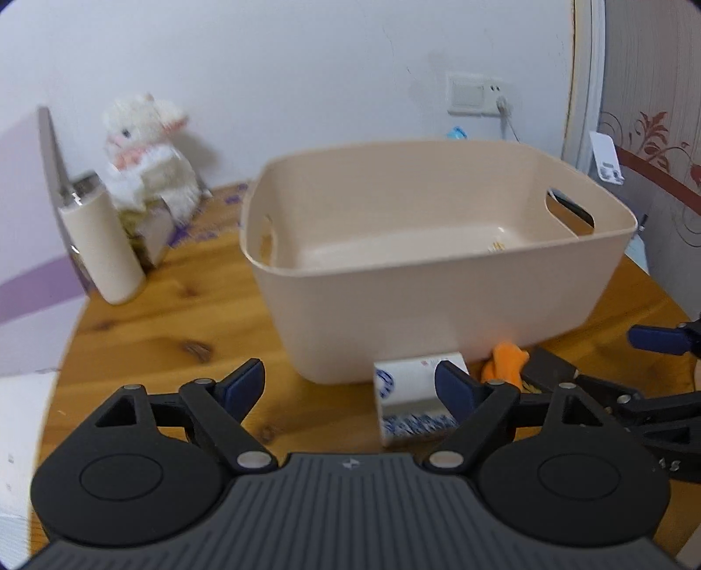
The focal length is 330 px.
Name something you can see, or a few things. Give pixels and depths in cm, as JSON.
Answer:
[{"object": "cream flask", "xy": [103, 246], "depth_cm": 28.8}, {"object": "wooden table", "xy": [145, 333], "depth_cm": 29.3}, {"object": "beige bin", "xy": [438, 307], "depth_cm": 18.0}, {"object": "tissue box", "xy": [149, 233], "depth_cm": 37.1}, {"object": "dark block", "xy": [550, 366], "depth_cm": 20.0}, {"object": "white plush lamb", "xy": [147, 154], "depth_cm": 39.0}]

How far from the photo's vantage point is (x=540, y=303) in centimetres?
19.8

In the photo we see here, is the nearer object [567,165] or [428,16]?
[567,165]

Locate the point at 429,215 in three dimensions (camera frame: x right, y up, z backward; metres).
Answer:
(0.090, 0.083, -0.370)

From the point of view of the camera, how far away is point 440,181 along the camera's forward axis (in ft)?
1.136

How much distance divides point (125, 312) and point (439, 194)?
0.395 meters

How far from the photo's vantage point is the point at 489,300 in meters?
0.183

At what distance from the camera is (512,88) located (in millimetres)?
592

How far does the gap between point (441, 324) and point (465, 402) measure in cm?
8.3

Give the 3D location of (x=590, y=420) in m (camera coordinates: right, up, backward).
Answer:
(0.068, -0.038, -0.069)

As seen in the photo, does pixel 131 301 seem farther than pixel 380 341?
Yes

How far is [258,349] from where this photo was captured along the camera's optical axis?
10.79 inches

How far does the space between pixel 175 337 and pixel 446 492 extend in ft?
1.003

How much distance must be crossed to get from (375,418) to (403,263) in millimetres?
124

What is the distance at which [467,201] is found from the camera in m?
0.364

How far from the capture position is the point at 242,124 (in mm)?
518

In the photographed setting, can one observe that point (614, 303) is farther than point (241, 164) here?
No

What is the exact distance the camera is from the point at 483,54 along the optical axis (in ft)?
1.737
